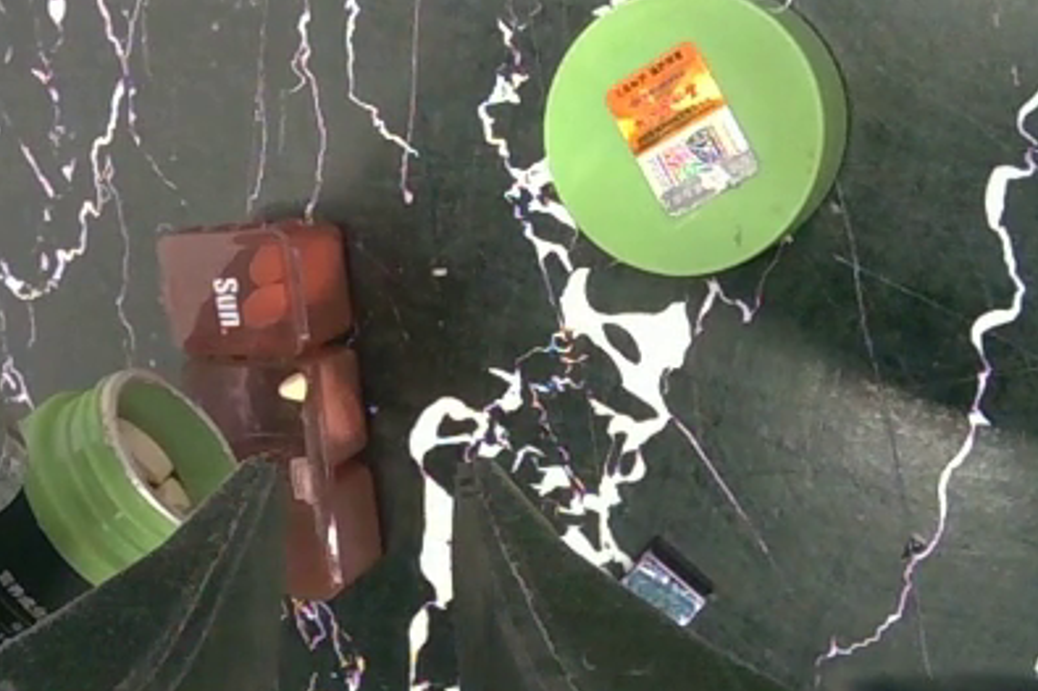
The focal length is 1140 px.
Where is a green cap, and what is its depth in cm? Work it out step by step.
Pixel: (697, 103)
Edges: (545, 131), (844, 131)
Apparent span = 844 - 545 = 299 px
Real span ≈ 5.0 cm
Distance from the camera = focal length * real span / apparent span = 1140 * 5.0 / 299 = 19.1 cm
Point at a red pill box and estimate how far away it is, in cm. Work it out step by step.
Pixel: (248, 274)
Edges: (168, 301), (346, 285)
Apparent span = sqrt((346 - 168)^2 + (301 - 285)^2) = 179 px
Real span ≈ 4.2 cm
Distance from the camera = focal length * real span / apparent span = 1140 * 4.2 / 179 = 26.7 cm
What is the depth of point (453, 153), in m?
0.239
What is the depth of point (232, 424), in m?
0.267
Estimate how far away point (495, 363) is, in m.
0.245
